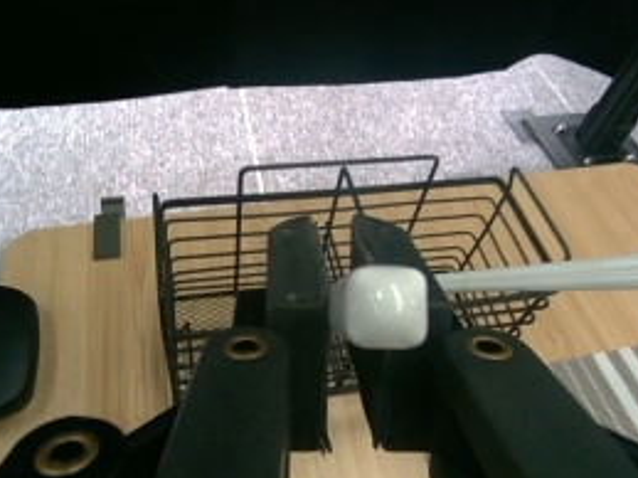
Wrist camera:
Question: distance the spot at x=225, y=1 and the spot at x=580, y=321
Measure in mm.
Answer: 921

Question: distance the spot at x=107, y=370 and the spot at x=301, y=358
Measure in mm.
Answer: 312

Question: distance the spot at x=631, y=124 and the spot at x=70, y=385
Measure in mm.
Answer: 1506

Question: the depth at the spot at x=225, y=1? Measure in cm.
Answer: 105.9

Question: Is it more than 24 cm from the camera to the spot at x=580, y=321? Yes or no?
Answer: Yes

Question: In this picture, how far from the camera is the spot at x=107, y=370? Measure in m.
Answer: 0.349

